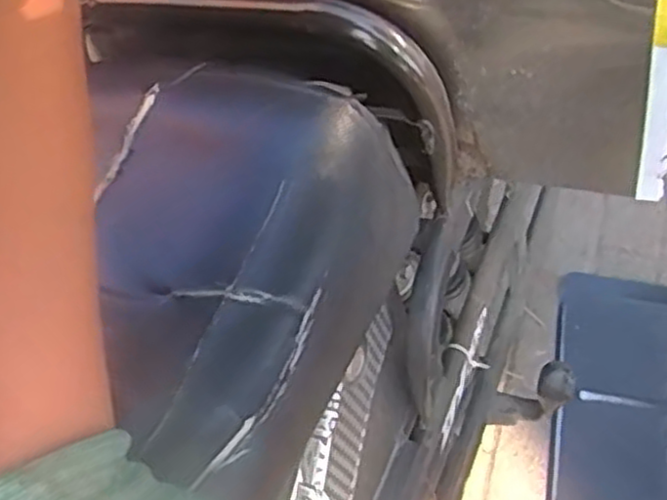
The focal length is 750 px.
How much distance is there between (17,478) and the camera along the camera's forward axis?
0.936 ft

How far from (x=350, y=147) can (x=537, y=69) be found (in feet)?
0.430

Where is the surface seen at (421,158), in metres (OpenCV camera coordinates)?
(0.062, -0.064, 0.527)

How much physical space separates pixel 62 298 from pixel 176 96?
203 mm

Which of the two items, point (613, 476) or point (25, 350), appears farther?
point (613, 476)

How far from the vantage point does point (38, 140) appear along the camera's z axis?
0.307 metres

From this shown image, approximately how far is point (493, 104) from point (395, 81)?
0.233 ft

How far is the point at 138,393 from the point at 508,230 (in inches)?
17.85

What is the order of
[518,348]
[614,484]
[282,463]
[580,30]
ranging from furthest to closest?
[518,348]
[614,484]
[282,463]
[580,30]

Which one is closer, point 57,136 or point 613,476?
point 57,136

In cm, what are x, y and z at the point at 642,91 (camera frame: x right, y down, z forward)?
(18.7, -9.6, 45.0)

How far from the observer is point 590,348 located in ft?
3.597

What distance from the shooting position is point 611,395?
1.037 metres

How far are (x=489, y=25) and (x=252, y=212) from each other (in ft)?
0.614

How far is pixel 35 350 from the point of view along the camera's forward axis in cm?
30.1

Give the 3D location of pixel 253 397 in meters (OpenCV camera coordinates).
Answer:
(-0.042, 0.078, 0.393)

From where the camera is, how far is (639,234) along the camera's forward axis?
1.214m

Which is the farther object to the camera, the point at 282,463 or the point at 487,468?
the point at 487,468

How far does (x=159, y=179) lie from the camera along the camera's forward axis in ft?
1.501

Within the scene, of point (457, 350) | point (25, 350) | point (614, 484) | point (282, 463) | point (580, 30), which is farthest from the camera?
point (614, 484)

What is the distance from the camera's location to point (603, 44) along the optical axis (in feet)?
1.429

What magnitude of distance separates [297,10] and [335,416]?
0.267 m

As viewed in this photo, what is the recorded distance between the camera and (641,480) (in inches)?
38.21
